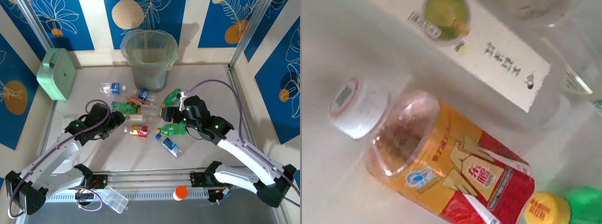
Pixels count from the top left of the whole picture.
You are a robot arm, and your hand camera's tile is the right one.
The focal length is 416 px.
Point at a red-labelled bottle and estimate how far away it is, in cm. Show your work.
Pixel: (446, 167)
Endpoints: (404, 195), (456, 112)
Span in pixels = sqrt((456 - 404)^2 + (195 - 112)^2) = 98 px
Real span ≈ 5.4 cm
Depth = focal length * real span / span in pixels = 416 * 5.4 / 98 = 22.9 cm
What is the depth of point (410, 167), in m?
0.212
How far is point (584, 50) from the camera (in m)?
0.278
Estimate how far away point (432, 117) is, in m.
0.219
